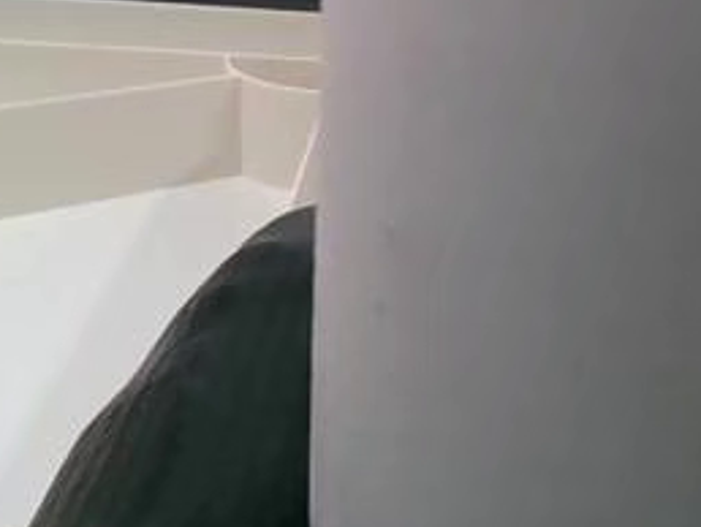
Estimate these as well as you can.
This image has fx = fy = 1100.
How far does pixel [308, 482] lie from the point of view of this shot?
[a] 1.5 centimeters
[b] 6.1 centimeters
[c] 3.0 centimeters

[b]

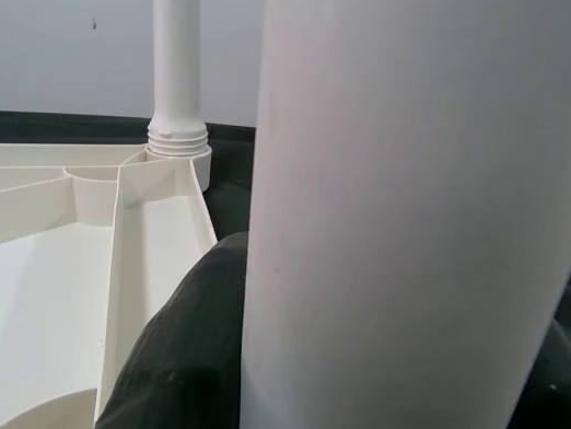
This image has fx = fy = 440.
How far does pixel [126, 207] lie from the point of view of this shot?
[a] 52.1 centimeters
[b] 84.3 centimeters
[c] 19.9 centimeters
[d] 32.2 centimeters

[d]

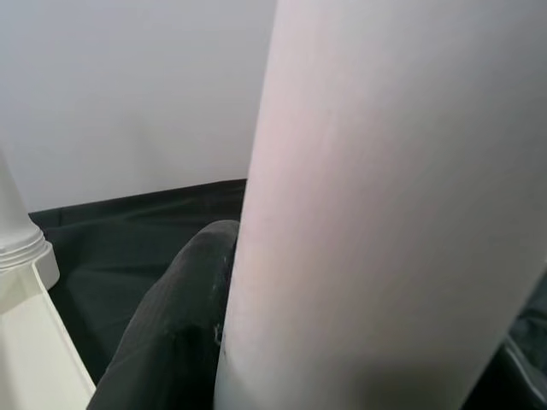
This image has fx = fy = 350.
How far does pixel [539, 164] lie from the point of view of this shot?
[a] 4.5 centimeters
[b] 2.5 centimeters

[a]

